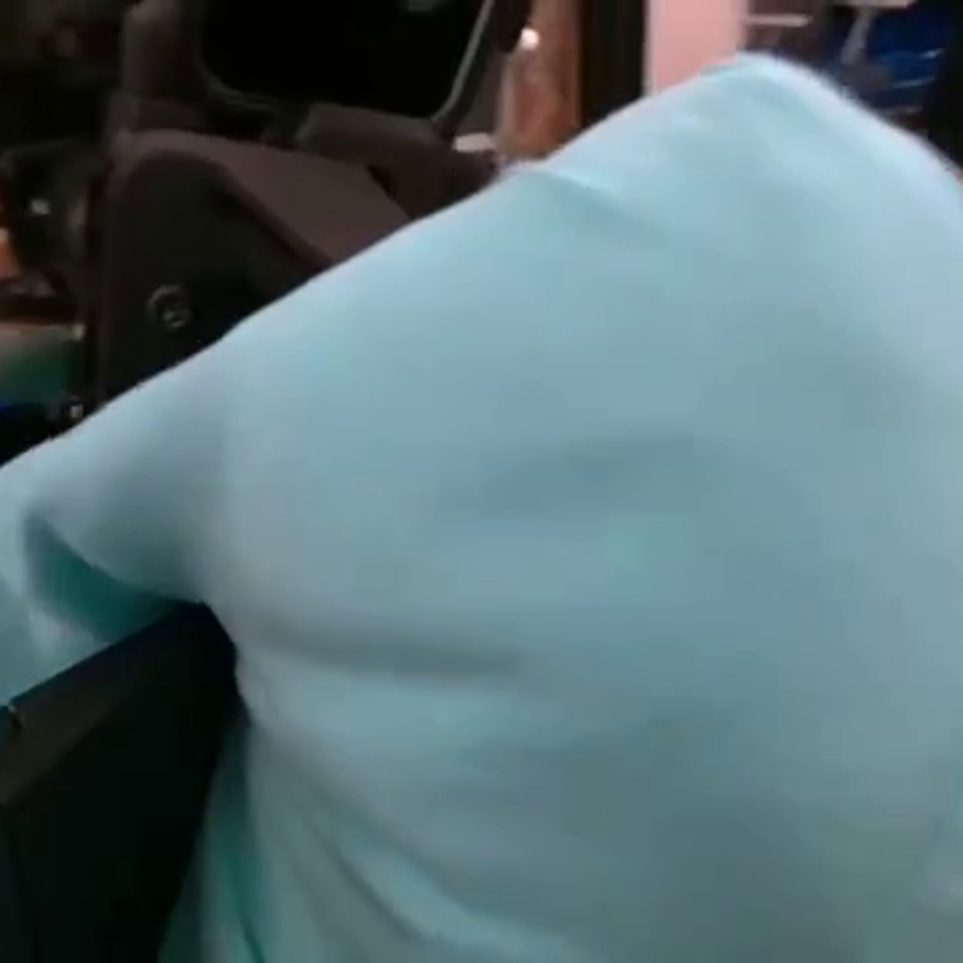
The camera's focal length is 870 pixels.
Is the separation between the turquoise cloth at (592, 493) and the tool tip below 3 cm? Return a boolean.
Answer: False
